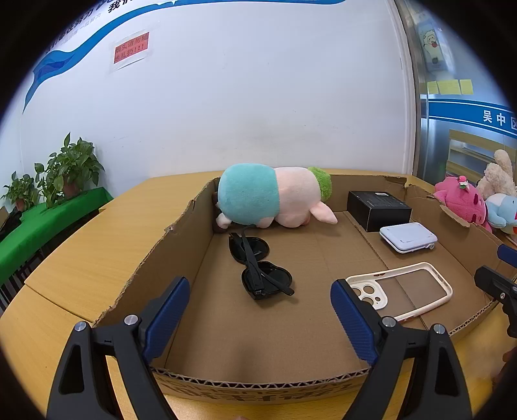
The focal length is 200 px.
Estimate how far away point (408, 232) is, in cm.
25.4
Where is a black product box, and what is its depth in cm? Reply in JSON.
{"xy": [375, 210], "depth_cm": 29.2}
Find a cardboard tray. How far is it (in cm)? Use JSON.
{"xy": [234, 347], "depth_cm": 15.0}
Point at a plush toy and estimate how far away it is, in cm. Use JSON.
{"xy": [254, 193], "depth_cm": 28.5}
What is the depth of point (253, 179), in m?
0.287
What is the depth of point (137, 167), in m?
0.839
